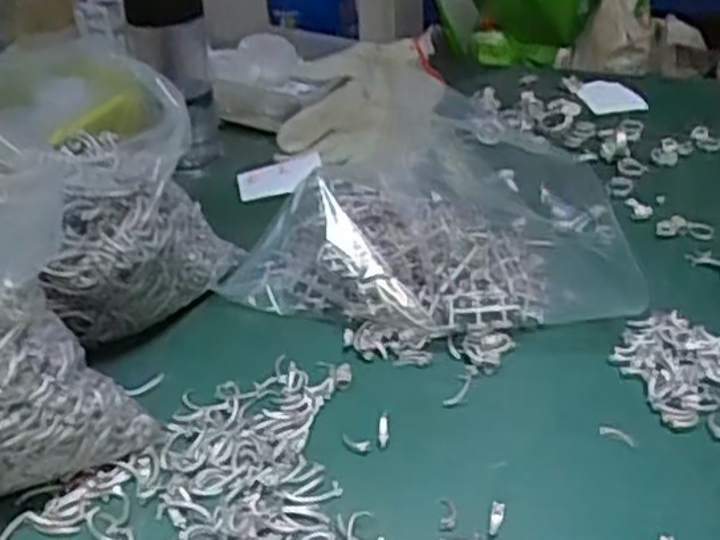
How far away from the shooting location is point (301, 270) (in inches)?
24.33

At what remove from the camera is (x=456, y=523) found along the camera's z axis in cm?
43.6

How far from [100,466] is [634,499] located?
0.286 meters

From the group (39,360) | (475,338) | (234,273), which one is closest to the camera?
(39,360)

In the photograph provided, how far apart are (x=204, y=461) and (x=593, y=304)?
26.3cm

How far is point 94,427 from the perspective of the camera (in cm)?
45.5

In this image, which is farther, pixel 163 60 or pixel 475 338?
pixel 163 60

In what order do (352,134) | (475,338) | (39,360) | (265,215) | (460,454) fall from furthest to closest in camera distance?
(352,134) → (265,215) → (475,338) → (460,454) → (39,360)

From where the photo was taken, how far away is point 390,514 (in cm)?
44.2

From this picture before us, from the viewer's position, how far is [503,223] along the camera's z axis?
627mm

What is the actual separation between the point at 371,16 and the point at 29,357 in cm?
57.9

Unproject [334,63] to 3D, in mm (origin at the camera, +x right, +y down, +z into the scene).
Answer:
(-24, -197, 816)

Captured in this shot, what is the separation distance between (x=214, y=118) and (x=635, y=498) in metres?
0.520

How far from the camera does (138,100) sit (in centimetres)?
60.8

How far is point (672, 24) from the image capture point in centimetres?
174.9

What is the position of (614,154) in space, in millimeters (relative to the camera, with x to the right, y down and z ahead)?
(224, -102, 760)

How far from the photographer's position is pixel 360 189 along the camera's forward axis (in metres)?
0.637

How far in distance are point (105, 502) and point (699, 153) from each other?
582 mm

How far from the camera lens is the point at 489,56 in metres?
1.827

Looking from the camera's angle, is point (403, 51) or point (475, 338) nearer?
point (475, 338)

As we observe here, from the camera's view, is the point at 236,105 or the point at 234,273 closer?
the point at 234,273

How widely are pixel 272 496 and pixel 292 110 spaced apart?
1.530 feet

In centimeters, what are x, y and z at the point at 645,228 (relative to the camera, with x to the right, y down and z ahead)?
(21.9, -3.2, 66.5)
